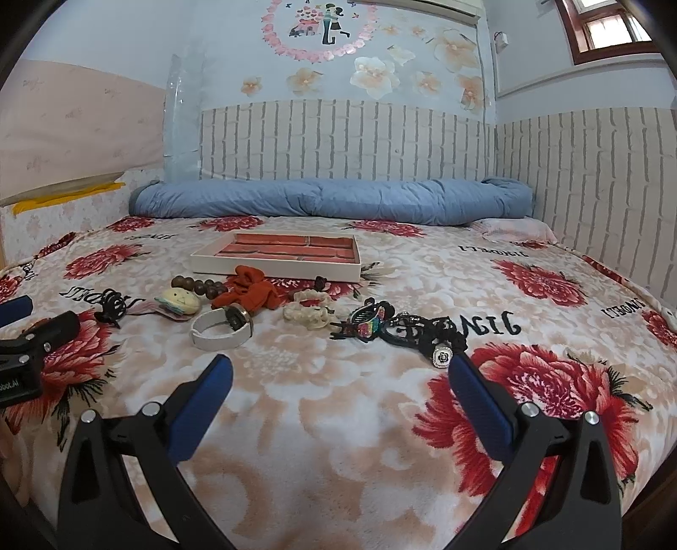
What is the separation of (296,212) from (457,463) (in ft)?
3.332

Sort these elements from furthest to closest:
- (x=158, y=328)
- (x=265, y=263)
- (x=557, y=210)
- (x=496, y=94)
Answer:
(x=496, y=94), (x=557, y=210), (x=265, y=263), (x=158, y=328)

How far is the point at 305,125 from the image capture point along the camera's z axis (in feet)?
4.177

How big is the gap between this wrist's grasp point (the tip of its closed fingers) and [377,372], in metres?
0.133

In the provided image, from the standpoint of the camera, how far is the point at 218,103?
1186mm

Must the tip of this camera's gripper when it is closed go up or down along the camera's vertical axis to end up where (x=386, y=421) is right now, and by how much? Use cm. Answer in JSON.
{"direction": "down", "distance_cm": 7.7}

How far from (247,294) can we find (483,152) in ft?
5.292

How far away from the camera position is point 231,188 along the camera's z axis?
1041 mm

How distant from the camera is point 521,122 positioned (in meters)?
0.959

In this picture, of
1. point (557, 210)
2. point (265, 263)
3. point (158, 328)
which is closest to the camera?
point (158, 328)

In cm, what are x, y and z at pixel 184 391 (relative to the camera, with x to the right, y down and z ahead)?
(-5.4, 3.9, 7.2)

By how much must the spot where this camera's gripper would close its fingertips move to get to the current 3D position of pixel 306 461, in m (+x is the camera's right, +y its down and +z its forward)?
(-0.024, 0.088, 0.015)

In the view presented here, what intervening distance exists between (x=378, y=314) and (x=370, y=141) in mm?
1280

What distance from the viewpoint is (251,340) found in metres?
0.288

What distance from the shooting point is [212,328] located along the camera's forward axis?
302mm

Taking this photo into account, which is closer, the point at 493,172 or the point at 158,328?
the point at 158,328

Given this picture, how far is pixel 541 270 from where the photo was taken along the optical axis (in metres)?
0.591

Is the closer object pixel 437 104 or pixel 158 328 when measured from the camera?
pixel 158 328

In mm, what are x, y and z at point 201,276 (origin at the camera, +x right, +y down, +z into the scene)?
(-263, -2, 450)

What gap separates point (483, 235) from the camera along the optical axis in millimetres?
917

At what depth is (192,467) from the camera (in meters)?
0.124

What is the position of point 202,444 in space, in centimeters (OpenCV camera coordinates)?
(-10.1, 12.2, 14.3)

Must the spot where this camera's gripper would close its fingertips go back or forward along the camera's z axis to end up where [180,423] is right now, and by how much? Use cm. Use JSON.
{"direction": "back", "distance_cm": 6.9}

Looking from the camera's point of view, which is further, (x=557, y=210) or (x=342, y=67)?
(x=342, y=67)

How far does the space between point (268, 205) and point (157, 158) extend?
2.930 ft

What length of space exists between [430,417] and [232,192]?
1106mm

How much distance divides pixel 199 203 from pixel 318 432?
1115mm
